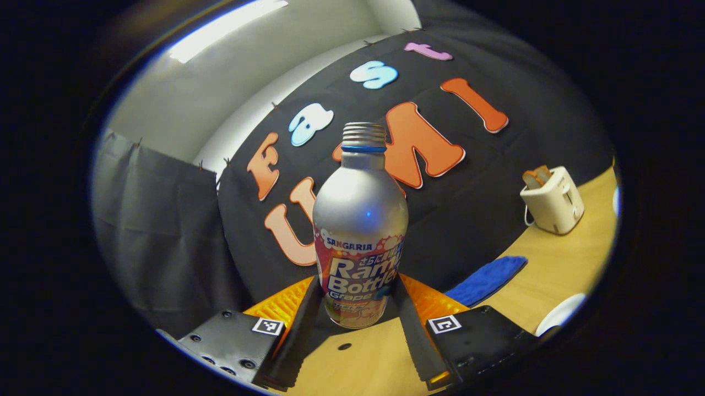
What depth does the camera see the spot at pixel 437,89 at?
approximately 47.4 centimeters
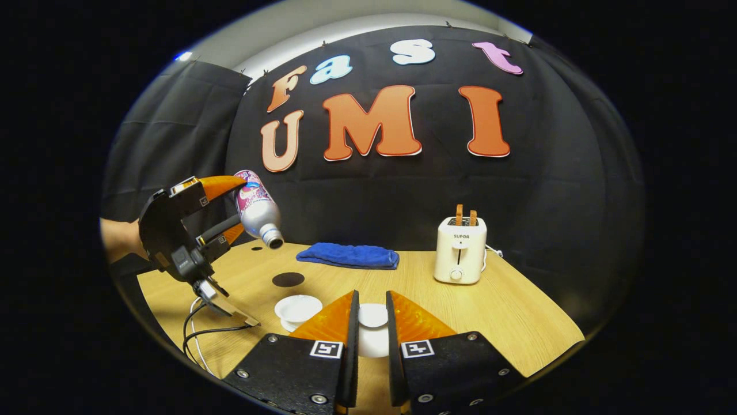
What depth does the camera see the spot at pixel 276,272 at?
approximately 50.1 centimeters
